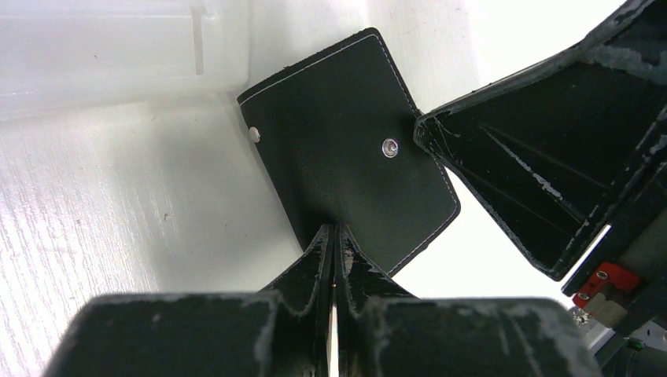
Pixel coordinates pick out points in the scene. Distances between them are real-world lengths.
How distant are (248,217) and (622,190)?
0.407ft

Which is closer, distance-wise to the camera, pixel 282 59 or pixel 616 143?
pixel 616 143

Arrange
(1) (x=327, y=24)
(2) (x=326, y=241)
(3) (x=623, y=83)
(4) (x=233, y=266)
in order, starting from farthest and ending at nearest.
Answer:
(1) (x=327, y=24) > (4) (x=233, y=266) > (2) (x=326, y=241) > (3) (x=623, y=83)

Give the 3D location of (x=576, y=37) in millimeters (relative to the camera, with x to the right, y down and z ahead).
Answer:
(208, -133, 294)

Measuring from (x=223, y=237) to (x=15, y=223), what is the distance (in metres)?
0.064

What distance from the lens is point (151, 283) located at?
0.409 feet

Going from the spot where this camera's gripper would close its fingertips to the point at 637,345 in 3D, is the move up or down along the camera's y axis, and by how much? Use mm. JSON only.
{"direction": "down", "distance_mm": 119}

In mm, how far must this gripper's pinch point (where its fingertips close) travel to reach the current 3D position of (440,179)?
63

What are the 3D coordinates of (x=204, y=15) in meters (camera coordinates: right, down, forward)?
(-0.054, -0.071, 0.136)

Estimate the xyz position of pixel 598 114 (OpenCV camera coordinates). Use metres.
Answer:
(0.064, -0.019, 0.083)

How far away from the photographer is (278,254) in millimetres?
150

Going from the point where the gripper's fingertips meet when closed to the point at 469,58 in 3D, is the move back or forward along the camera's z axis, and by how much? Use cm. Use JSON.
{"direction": "forward", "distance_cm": 7.0}

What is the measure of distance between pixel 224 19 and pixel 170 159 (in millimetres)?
63

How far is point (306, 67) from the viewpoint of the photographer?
0.141 meters

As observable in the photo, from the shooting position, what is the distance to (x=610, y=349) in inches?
11.52

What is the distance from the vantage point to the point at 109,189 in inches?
4.68

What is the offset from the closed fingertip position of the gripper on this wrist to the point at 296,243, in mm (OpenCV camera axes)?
(-17, 6, 5)

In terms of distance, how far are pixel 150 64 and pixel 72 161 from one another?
0.049m

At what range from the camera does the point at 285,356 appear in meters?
0.039

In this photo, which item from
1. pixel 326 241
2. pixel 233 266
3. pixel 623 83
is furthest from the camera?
pixel 233 266

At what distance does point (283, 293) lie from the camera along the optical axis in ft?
0.252

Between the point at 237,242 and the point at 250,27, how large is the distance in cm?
9.3

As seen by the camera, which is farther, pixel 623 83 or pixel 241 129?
pixel 241 129

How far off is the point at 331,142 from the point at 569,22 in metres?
0.275

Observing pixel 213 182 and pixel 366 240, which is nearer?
pixel 213 182

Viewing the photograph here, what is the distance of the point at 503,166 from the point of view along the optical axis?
0.377ft

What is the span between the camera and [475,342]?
0.030m
